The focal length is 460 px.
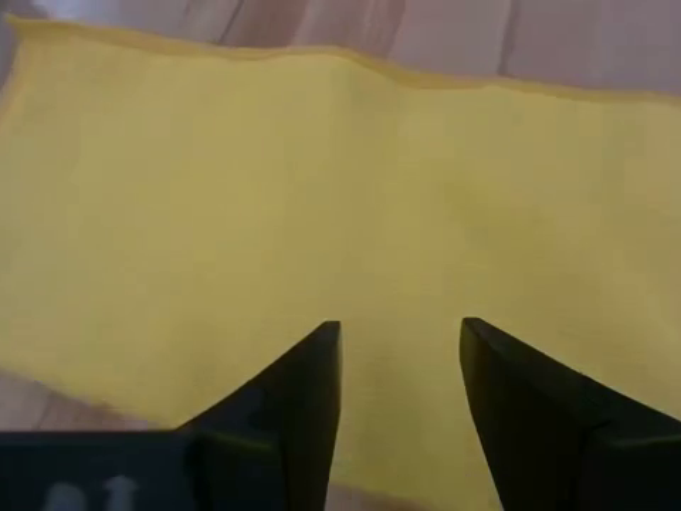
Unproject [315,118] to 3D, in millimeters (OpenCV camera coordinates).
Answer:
(-9, -53, 179)

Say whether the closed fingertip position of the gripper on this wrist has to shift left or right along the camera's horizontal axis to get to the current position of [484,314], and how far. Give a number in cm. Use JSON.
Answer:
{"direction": "right", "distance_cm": 3.1}

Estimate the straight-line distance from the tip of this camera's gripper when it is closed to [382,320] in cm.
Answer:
3.5

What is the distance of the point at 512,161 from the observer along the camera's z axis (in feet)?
0.519

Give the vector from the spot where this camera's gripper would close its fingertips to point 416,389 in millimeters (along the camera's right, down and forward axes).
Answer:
(9, 19, 25)

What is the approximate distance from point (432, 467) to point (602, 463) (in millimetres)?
80

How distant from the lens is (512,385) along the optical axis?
0.075 meters

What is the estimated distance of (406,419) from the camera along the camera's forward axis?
13.1 centimetres

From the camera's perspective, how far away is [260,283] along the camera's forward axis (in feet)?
0.511

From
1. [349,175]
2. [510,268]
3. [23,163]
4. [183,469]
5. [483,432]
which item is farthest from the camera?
[23,163]

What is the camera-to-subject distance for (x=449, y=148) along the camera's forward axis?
165mm

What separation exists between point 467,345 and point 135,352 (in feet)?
0.364

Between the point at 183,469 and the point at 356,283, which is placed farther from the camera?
the point at 356,283

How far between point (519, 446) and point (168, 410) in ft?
0.363

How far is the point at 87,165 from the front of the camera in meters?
0.187

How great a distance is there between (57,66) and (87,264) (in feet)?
0.352

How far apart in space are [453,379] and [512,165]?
0.251ft

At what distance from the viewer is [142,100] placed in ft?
0.644

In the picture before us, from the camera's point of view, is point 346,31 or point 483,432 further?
point 346,31

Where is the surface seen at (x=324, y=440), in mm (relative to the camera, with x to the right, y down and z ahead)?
(-3, 32, 80)

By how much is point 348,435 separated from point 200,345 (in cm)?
5.6

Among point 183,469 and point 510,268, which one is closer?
point 183,469

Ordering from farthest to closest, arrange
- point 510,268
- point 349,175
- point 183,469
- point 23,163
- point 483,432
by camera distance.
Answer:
point 23,163, point 349,175, point 510,268, point 483,432, point 183,469

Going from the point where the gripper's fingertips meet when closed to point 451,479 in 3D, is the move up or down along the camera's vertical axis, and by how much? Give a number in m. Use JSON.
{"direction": "down", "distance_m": 0.041}

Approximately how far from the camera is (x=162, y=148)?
7.27 inches

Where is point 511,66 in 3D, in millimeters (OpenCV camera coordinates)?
(67, -74, 178)

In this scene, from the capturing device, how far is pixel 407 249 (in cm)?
15.2
